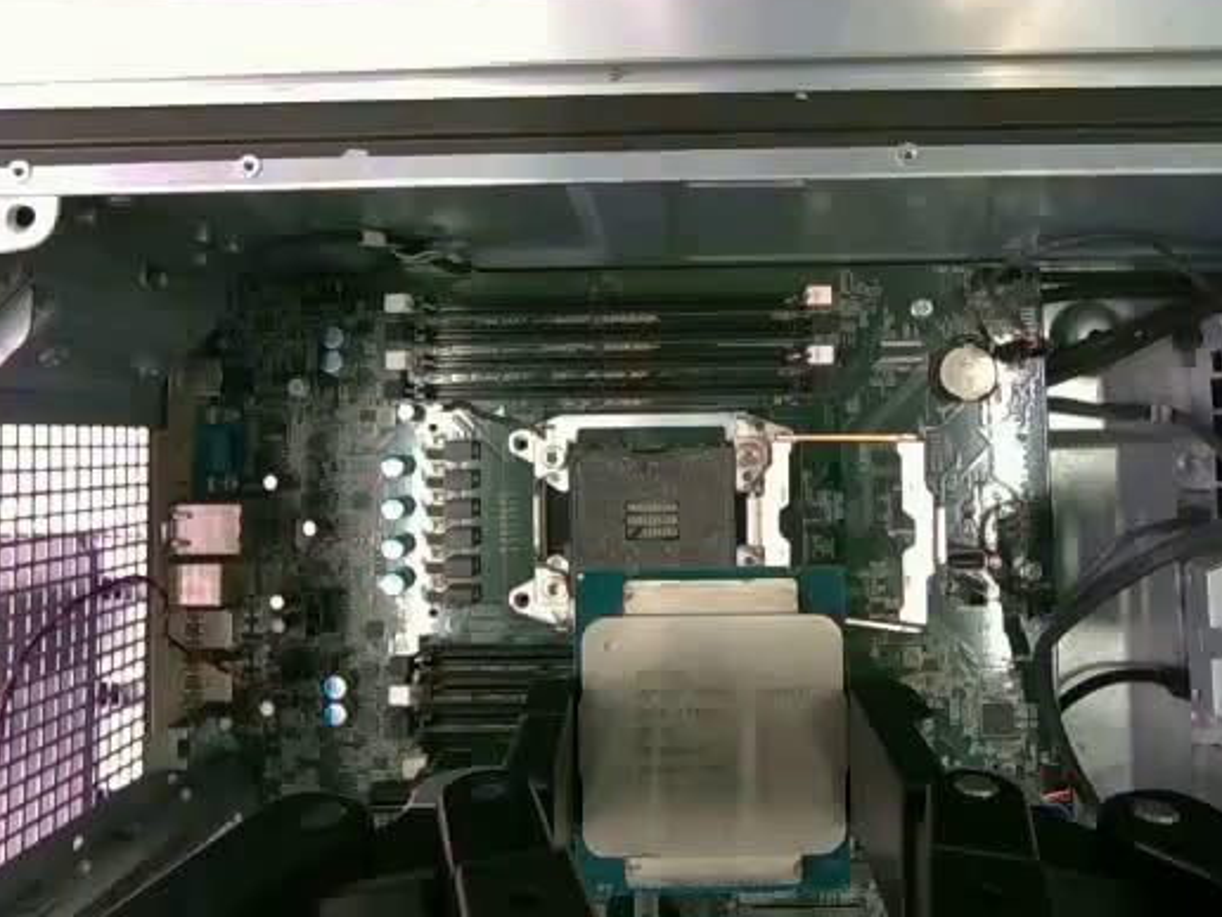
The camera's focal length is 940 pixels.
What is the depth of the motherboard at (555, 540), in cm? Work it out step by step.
Physical size: about 30.3 cm
Opposite edges: (166, 540), (1047, 540)
Size in the image = 1047 - 166 = 881 px
Depth = focal length * physical size / size in the image = 940 * 30.3 / 881 = 32.3 cm
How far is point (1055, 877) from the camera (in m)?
0.104
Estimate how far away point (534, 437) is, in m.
0.339
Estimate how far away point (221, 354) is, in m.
0.333
